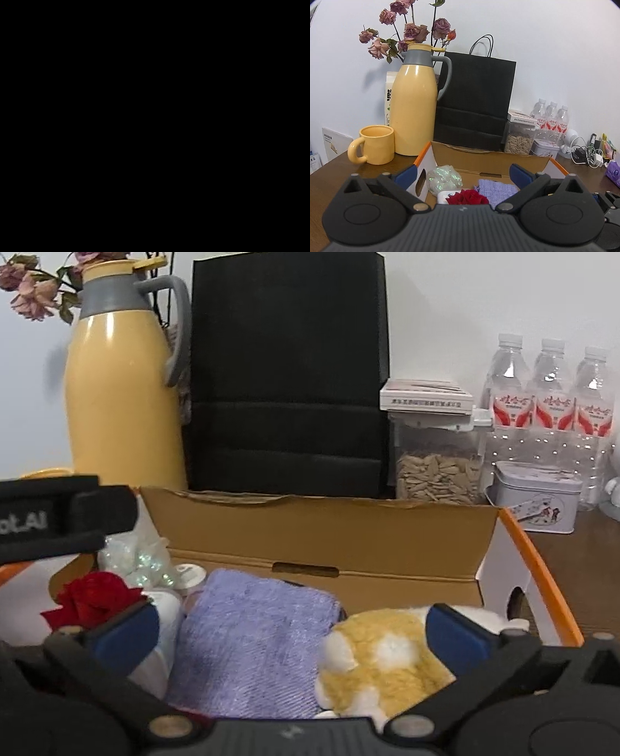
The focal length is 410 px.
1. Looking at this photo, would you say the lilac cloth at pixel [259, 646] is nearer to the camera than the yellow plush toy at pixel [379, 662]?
no
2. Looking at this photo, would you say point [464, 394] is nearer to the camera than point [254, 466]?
yes
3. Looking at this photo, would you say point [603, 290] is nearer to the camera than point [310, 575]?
no
